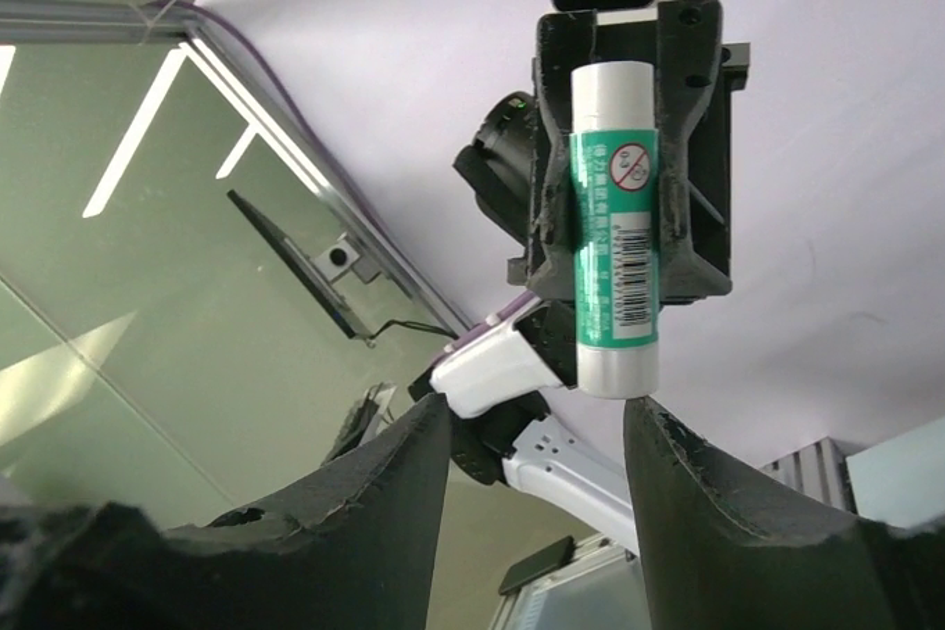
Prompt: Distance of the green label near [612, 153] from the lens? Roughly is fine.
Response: I'd say 12 centimeters.

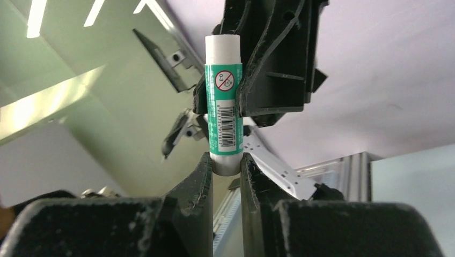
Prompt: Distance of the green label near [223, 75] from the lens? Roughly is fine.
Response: I'd say 11 centimeters.

